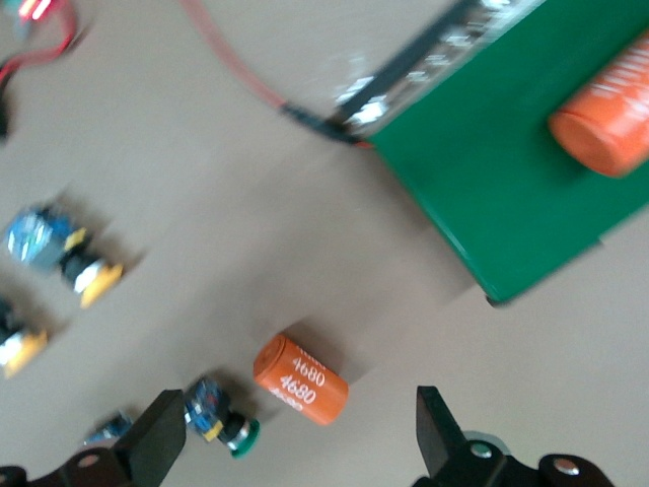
Where's the green-capped button @ [223, 424] relative to the claw, left or right?
My answer: left.

How far ahead of the fingertips, in the direction they point, is the green-capped button @ [223, 424]?
Roughly 18.6 cm.

